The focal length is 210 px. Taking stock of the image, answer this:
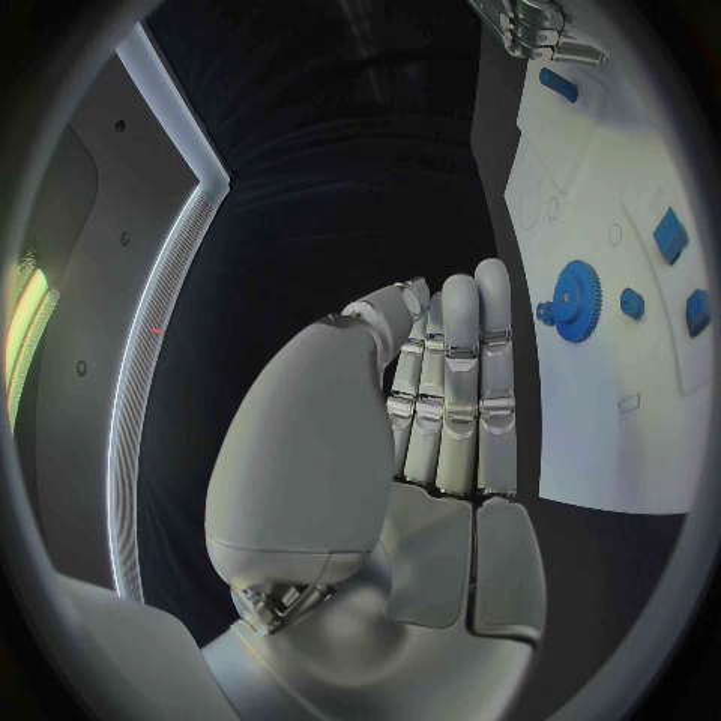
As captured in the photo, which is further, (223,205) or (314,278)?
(223,205)

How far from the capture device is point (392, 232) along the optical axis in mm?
704

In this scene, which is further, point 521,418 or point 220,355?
point 220,355

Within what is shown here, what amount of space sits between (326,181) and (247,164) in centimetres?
67.6

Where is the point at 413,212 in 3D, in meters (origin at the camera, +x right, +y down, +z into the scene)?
(0.191, -0.459, 0.700)

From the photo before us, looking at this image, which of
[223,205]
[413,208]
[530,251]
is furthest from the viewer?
[223,205]

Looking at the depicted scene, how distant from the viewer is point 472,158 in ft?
2.25

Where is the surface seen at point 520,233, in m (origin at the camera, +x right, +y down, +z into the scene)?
(0.238, -0.157, 0.236)

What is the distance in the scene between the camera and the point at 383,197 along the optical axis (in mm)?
738

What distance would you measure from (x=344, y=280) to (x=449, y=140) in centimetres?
76.0

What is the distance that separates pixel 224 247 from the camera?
912mm

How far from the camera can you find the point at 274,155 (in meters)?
0.91

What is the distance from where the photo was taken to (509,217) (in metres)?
0.26

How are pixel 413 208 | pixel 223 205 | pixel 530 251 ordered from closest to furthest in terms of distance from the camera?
pixel 530 251 → pixel 413 208 → pixel 223 205

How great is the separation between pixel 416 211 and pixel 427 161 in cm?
25.0

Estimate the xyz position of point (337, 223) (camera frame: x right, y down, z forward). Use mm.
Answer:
(-110, -453, 765)

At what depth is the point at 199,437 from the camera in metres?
0.74

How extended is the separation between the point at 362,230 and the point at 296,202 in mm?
393

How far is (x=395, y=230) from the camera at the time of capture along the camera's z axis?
702 mm

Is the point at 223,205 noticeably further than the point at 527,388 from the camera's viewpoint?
Yes

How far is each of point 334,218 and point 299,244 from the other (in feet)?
0.55

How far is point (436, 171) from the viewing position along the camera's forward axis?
70.1 cm

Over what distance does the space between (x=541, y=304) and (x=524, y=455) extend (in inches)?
6.49
